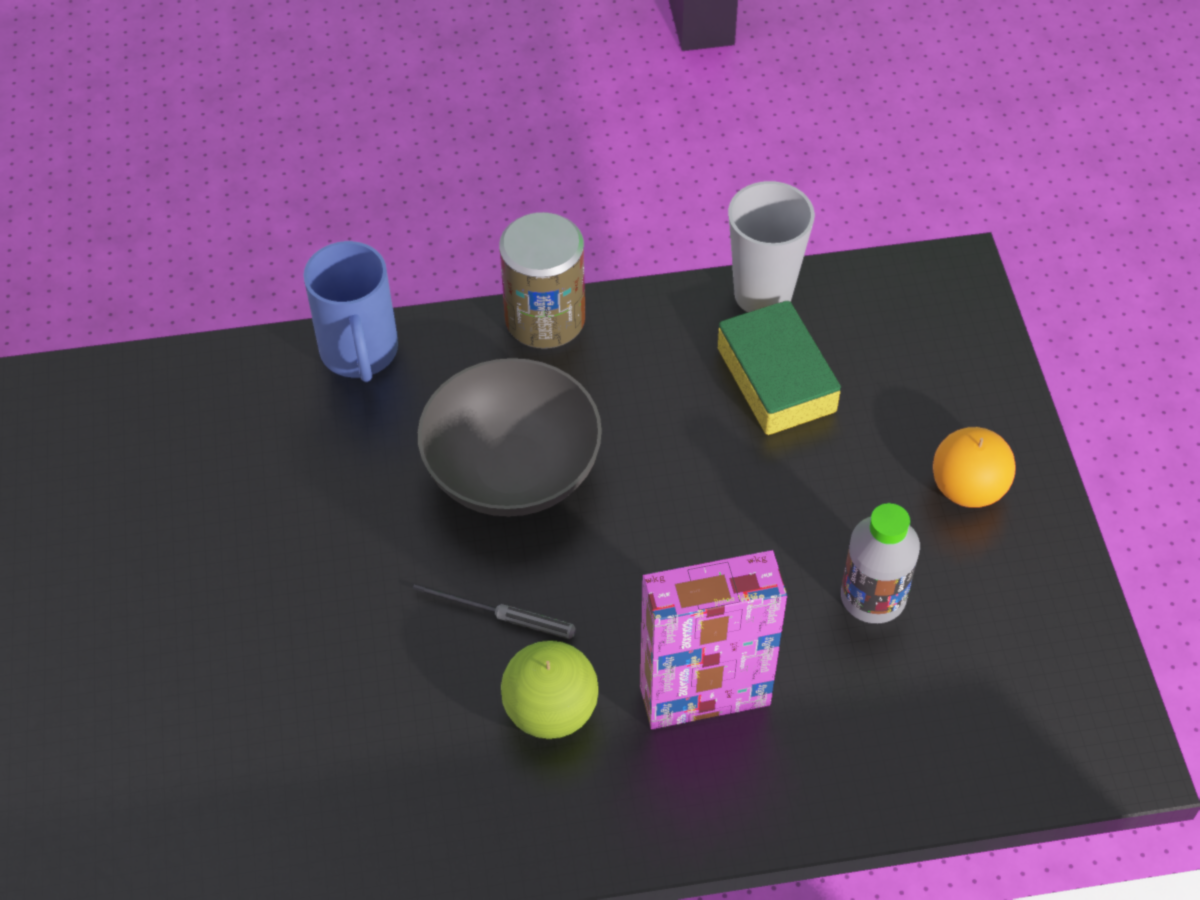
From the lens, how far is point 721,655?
1411mm

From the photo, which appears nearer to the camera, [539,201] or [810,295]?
[810,295]

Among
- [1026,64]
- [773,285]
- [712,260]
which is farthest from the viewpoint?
[1026,64]

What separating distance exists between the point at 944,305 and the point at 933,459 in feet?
0.574

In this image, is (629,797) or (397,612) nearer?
(629,797)

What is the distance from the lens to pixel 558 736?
57.44 inches

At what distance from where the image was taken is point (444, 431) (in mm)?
1628

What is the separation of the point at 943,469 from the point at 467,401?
0.416 meters

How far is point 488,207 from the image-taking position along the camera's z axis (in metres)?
2.697

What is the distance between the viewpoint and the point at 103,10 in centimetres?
293.7

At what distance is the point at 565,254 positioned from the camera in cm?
162.7

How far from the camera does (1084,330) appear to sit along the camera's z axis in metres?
2.562

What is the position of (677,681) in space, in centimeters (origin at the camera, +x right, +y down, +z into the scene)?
(5.9, 17.7, 143.0)

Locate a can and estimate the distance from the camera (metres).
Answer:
[543, 279], 1.622 metres

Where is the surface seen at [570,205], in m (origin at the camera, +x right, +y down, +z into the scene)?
(-0.043, -0.353, 2.698)

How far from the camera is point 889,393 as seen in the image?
1.676 meters

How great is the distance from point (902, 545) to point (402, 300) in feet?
4.176

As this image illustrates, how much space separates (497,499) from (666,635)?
0.963 feet

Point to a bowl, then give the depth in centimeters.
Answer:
(509, 436), 164.7 centimeters
